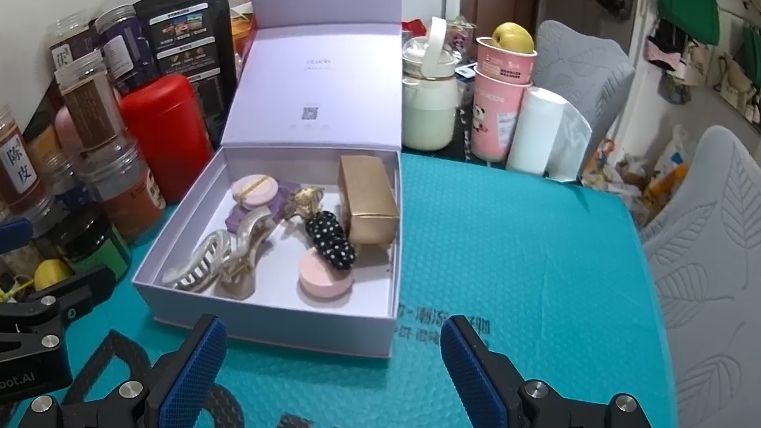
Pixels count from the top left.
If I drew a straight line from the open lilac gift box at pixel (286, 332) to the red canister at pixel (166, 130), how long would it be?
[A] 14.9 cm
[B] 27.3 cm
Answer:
[B]
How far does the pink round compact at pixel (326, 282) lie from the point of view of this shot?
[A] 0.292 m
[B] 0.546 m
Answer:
[A]
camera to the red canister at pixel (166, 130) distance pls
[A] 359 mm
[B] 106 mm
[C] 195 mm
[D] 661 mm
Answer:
[A]
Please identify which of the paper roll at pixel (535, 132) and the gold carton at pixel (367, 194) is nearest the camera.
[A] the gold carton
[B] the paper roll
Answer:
[A]
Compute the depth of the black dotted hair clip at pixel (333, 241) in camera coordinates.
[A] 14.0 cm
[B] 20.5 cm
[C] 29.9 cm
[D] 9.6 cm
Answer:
[C]
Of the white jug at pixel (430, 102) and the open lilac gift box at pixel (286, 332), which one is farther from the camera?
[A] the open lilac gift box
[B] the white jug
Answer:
[B]
